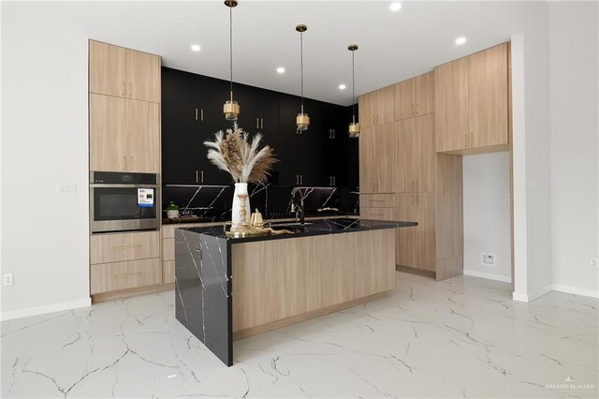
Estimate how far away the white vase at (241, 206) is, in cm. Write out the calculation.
Edge pixels: (240, 182), (240, 227)
Actual size ≈ 35.4 cm
Size in the image = 227 − 182 = 45 px
Focal length ≈ 340 px
Distance = focal length × actual size / size in the image = 340 × 35.4 / 45 = 267.5 cm
